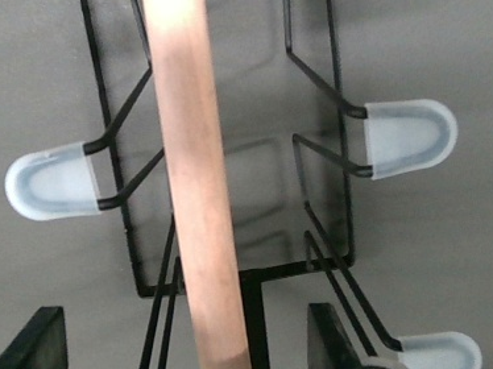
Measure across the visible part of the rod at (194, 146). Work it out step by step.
Real size ≈ 1.3 cm
Endpoints: (165, 151), (221, 143)
Apparent size = √((221 - 165)² + (151 - 143)²) = 57 px
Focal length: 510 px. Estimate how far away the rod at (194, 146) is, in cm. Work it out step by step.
Distance from the camera = focal length × real size / apparent size = 510 × 1.3 / 57 = 11.6 cm
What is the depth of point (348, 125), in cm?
28.9
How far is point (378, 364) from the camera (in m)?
0.133
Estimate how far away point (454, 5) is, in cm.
27.3
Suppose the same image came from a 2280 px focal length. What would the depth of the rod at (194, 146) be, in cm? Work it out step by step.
Distance from the camera = focal length × real size / apparent size = 2280 × 1.3 / 57 = 52.0 cm
